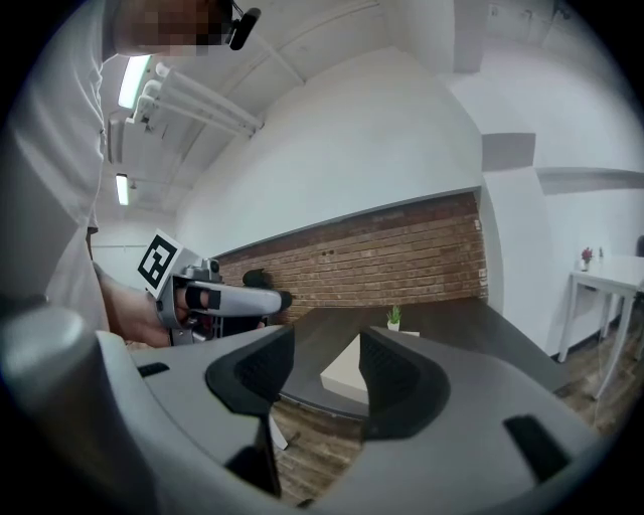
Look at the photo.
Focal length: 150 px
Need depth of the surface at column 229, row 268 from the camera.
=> 193.9 cm
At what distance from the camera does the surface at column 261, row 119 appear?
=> 140.9 cm
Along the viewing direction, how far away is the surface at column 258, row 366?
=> 6.0 cm
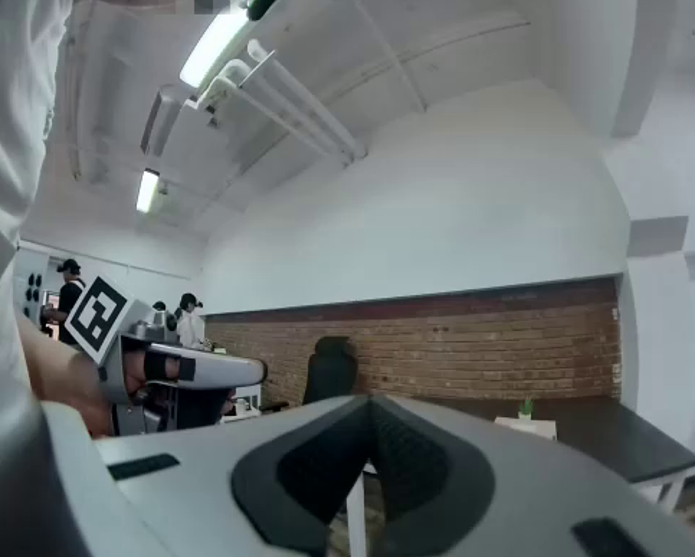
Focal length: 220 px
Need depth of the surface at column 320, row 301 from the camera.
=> 187.0 cm
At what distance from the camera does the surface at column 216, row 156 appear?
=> 242.3 cm
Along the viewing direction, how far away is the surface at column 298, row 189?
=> 252.8 cm
